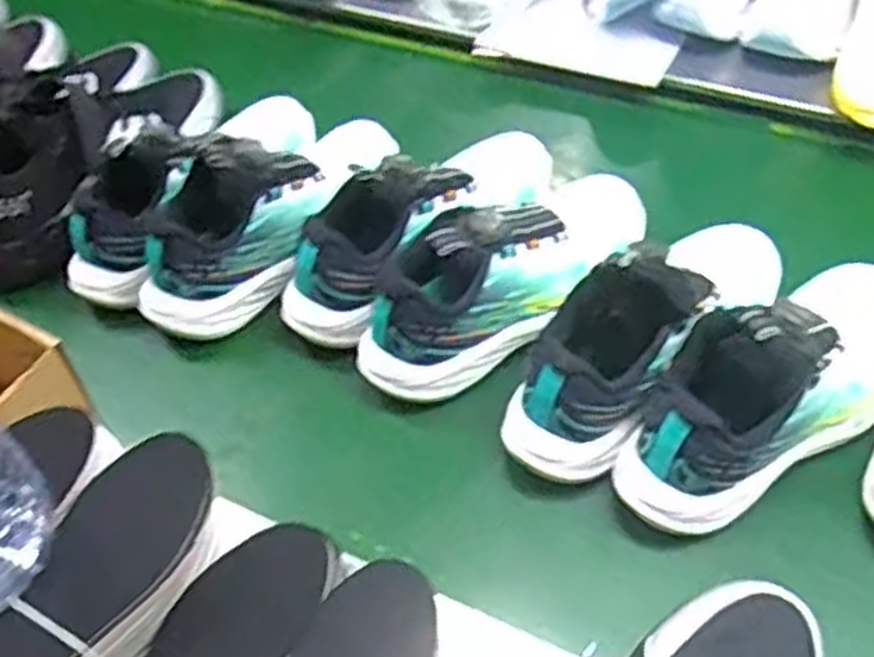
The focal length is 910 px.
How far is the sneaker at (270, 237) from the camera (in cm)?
75.3
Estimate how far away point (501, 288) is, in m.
0.65
